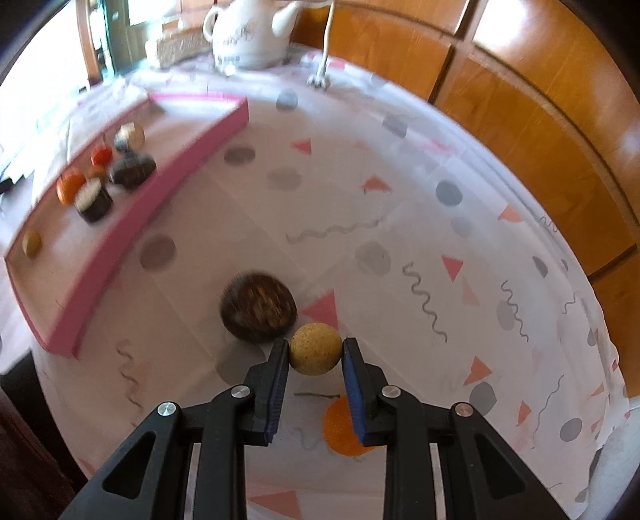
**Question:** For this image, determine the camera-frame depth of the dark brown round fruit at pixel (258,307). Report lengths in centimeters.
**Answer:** 13.6 cm.

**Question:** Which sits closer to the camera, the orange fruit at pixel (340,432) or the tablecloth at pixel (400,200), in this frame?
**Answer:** The orange fruit.

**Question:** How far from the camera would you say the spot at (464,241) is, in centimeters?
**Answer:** 21.0 cm.

